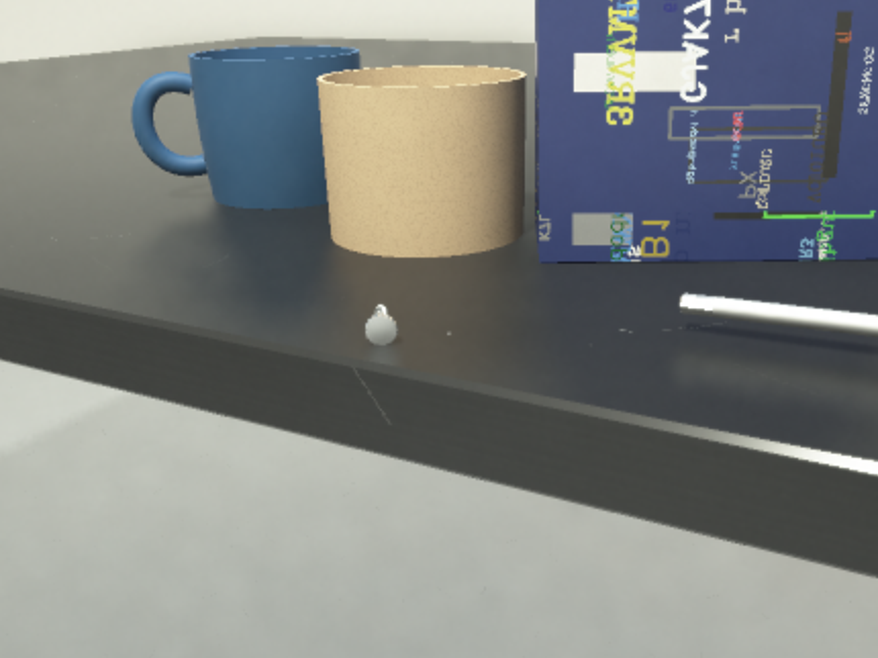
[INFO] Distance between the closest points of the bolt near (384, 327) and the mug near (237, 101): 17.6 centimetres
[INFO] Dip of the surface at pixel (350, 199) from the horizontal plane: 89 degrees
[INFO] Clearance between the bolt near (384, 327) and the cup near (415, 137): 7.8 centimetres
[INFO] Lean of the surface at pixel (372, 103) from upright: 1 degree
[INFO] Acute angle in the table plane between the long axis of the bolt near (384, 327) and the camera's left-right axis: 87 degrees
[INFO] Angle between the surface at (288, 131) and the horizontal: 87 degrees
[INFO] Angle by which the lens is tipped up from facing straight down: 70 degrees
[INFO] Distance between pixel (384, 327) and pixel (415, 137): 10.4 centimetres
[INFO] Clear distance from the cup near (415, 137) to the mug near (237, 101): 3.0 centimetres
